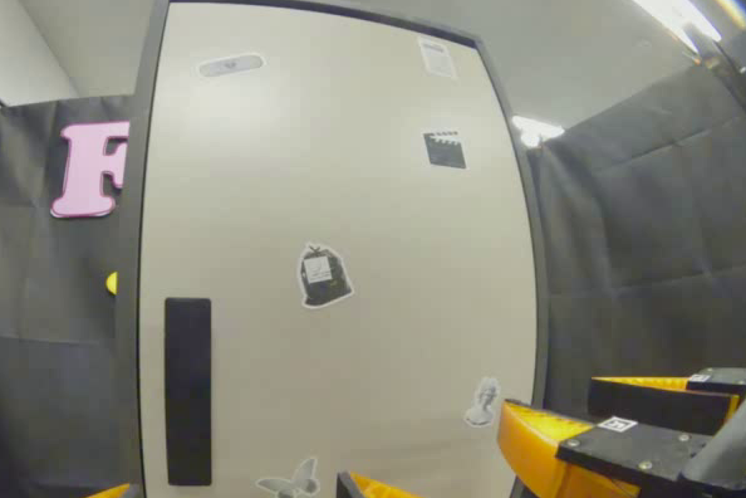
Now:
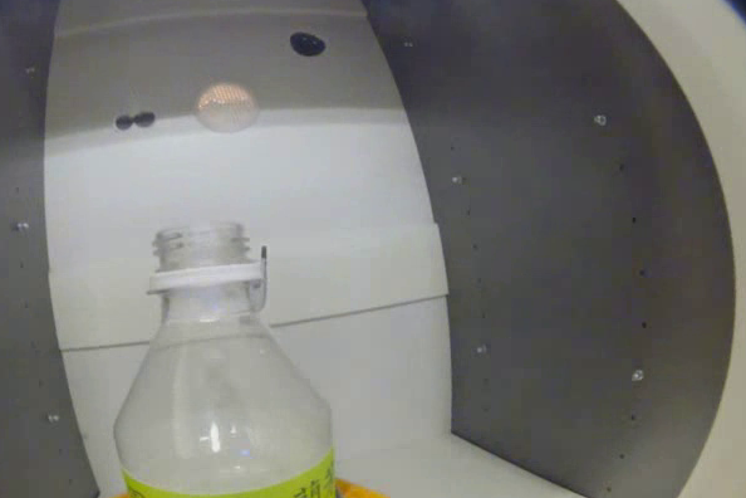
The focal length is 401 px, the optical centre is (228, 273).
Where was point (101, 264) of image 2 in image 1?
hidden
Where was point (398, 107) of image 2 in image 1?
hidden
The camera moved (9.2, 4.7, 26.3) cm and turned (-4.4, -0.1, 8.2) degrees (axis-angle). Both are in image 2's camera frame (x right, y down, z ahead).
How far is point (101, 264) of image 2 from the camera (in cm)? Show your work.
Match in image 1: hidden, so can't triangulate
Estimated depth ≈ 36.0 cm
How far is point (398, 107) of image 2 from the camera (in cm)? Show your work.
Match in image 1: hidden, so can't triangulate
Estimated depth ≈ 38.0 cm
